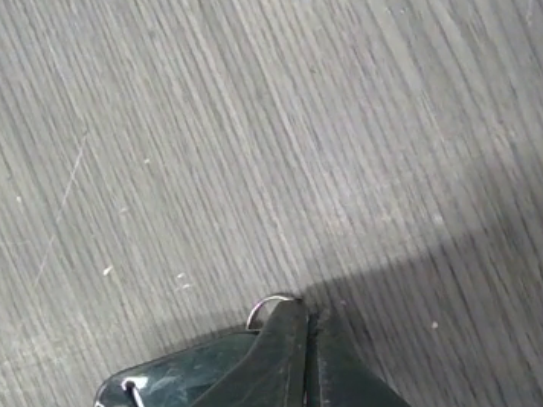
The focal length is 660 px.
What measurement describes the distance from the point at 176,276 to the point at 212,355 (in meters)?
0.022

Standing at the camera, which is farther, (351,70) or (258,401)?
(351,70)

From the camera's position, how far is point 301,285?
151 millimetres

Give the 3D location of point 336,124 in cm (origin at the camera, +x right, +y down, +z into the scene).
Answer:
(1.4, -1.7, 14.3)

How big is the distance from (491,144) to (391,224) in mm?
27

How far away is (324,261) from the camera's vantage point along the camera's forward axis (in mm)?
148

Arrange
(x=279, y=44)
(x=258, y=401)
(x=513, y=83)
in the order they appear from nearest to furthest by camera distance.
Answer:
(x=258, y=401)
(x=513, y=83)
(x=279, y=44)

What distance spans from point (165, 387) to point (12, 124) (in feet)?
0.267

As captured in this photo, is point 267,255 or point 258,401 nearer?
point 258,401

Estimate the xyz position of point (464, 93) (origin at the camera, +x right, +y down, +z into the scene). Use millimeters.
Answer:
(39, -22, 131)

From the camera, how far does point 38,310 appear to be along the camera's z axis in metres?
0.186

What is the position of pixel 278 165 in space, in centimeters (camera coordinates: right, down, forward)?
(0.2, -0.8, 15.0)

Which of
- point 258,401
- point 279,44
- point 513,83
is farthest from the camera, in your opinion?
point 279,44

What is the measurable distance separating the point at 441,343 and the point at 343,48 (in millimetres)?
66

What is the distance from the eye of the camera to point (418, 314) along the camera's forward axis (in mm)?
140

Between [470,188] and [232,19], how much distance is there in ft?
0.212

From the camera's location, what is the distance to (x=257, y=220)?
154 millimetres

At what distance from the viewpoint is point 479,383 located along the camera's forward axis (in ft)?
0.445

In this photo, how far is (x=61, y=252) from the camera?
0.589 feet

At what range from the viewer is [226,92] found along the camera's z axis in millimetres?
153

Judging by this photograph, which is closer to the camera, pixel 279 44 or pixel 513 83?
pixel 513 83

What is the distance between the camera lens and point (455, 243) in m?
0.135

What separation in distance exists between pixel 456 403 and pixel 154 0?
11.4cm
